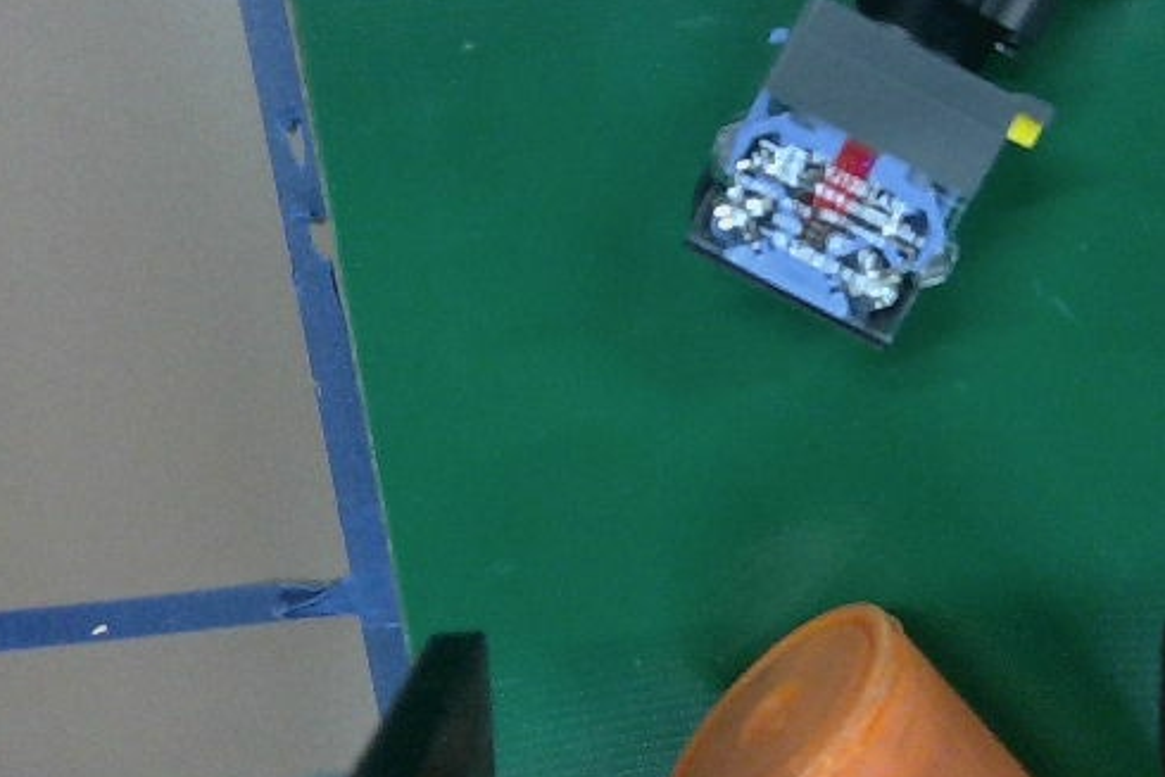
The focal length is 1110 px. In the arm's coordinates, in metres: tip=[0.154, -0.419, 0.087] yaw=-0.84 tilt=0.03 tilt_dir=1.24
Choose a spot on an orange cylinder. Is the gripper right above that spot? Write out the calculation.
Orange cylinder: pixel (861, 730)
Where the gripper would land: (812, 602)
Gap right in the image ≈ 0.005 m
Gap up in the image ≈ -0.007 m
Image right, in the arm's axes = (cos(yaw), sin(yaw)) = (cos(-0.84), sin(-0.84)) = (0.667, -0.745)
Image up, in the arm's axes = (-sin(yaw), cos(yaw)) = (0.745, 0.667)
Move = gap right × image right + gap up × image up = 0.005 × (0.667, -0.745) + (-0.007) × (0.745, 0.667) = (-0.002, -0.008) m
Target = tip + move = (0.154, -0.419) + (-0.002, -0.008) = (0.152, -0.427) m
Length of the move = √((-0.002)² + (-0.008)²) = 0.008 m
Lined up (within 0.02 m)? 0.008 < 0.02, so yes
